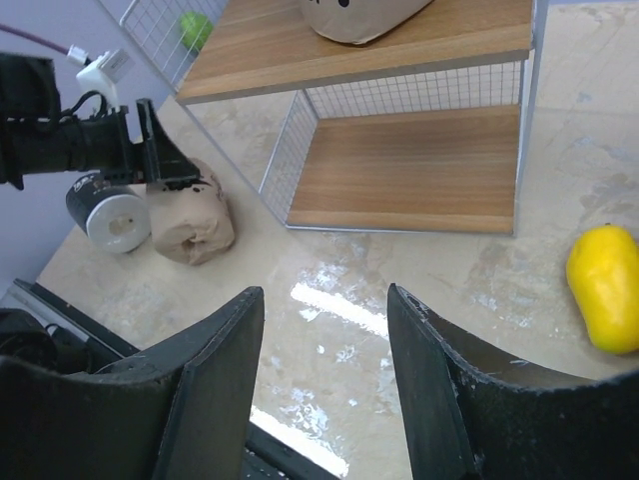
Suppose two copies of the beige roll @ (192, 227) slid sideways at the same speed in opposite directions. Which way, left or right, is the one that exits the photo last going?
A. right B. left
A
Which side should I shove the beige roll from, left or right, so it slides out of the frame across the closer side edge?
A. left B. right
B
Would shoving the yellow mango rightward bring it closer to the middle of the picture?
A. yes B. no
B
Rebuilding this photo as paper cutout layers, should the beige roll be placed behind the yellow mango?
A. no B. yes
B
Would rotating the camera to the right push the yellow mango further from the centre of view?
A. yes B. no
B
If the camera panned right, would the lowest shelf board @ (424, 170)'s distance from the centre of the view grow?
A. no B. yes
A
